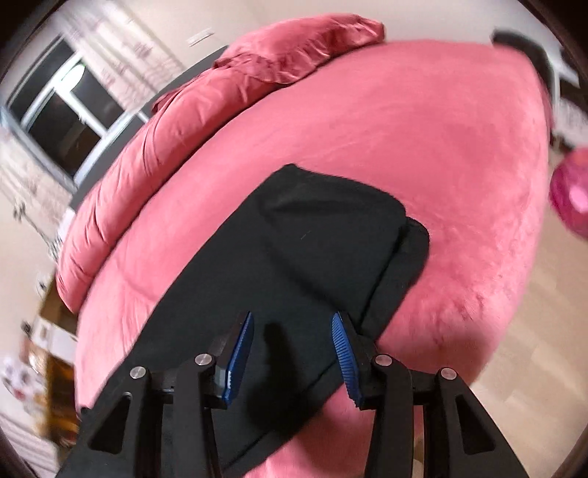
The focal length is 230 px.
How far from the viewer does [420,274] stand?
12.9 cm

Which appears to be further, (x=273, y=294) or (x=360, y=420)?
(x=273, y=294)

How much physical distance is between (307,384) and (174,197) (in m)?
0.496

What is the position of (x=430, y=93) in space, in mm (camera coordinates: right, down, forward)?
(213, -251, 230)

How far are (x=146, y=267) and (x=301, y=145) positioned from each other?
0.335 metres

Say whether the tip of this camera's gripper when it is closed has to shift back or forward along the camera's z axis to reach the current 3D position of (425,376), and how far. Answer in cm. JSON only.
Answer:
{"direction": "back", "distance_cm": 6.3}

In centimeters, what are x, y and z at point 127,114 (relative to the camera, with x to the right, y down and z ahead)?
(-140.1, -120.4, 125.0)

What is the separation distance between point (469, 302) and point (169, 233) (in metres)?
0.426

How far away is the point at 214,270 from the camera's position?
0.647ft

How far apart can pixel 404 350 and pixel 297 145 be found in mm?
292

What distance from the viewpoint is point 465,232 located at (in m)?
0.124

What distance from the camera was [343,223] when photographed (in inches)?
6.27

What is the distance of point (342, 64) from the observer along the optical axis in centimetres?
49.2

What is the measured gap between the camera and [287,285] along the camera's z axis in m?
0.157

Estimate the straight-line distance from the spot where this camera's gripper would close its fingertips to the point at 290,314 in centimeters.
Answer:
1.8

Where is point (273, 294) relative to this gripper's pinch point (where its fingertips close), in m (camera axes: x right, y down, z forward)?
(-0.014, -0.009, 0.030)

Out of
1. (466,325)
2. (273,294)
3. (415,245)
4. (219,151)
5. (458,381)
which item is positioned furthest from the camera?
(219,151)

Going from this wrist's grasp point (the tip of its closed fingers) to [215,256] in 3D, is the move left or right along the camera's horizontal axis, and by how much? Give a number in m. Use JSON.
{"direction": "left", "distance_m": 0.073}

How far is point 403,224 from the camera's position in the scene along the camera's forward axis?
0.140 meters

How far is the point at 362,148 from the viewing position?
0.227 meters

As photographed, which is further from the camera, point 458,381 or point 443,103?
point 443,103

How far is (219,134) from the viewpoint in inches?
22.85

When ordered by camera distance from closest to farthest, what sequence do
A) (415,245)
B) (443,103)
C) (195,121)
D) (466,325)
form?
(466,325) → (415,245) → (443,103) → (195,121)

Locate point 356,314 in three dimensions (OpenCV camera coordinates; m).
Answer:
(0.039, 0.035, 0.129)

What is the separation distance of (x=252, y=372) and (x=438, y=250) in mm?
150

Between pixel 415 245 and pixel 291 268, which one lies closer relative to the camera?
pixel 415 245

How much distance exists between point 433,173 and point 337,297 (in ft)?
0.464
